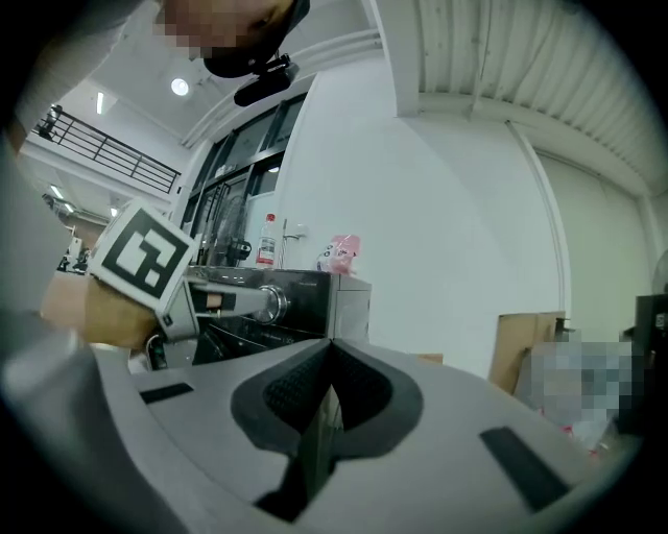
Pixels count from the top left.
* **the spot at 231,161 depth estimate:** 263.7 cm
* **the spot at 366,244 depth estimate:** 98.0 cm
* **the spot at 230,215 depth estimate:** 200.7 cm
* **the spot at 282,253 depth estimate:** 114.6 cm
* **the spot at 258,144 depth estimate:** 233.4 cm
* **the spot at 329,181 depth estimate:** 115.7 cm
